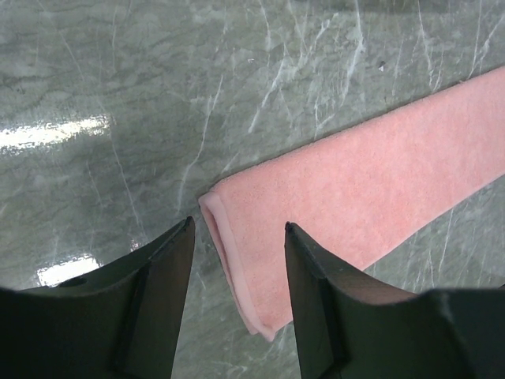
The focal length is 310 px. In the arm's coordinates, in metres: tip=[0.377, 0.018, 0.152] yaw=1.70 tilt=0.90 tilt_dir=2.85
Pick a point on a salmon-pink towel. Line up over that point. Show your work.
Salmon-pink towel: at (371, 183)
Going straight down, the gripper lands at: (173, 198)
Error right in the image ≈ 0.232 m
Error up in the image ≈ 0.011 m
Image right, in the arm's axes = (cos(yaw), sin(yaw)) = (cos(1.70), sin(1.70)) = (-0.129, 0.992)
Image up, in the arm's axes = (-sin(yaw), cos(yaw)) = (-0.992, -0.129)
Move = error right × image right + error up × image up = 0.232 × (-0.129, 0.992) + 0.011 × (-0.992, -0.129) = (-0.041, 0.229) m
Target = tip + move = (0.377, 0.018) + (-0.041, 0.229) = (0.336, 0.247) m
Distance to move = √((-0.041)² + 0.229²) = 0.233 m
Lined up already (within 0.02 m)? 0.233 ≥ 0.02, so no
